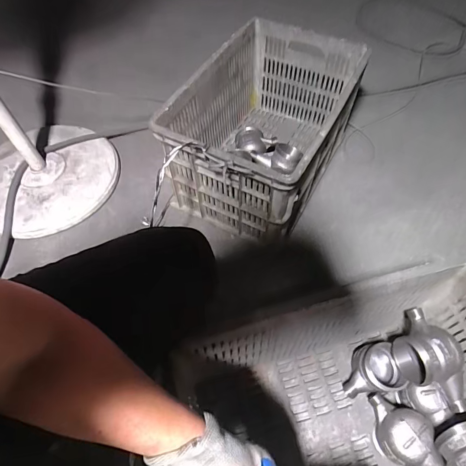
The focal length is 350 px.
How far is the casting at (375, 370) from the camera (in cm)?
63.7
